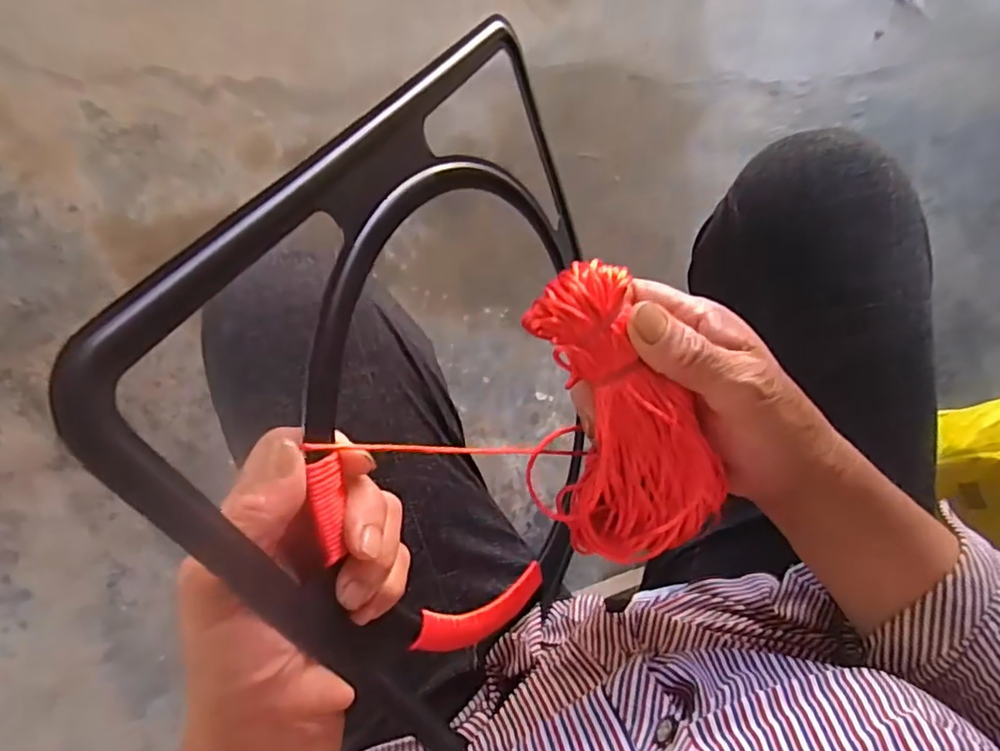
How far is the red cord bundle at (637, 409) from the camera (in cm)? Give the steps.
Edge pixels: (549, 282), (668, 551)
Actual size ≈ 13.4 cm
Size in pixels = √((668 - 549)² + (551 - 282)²) = 294 px
Focal length ≈ 620 px
Depth = focal length · actual size / size in pixels = 620 · 13.4 / 294 = 28.3 cm
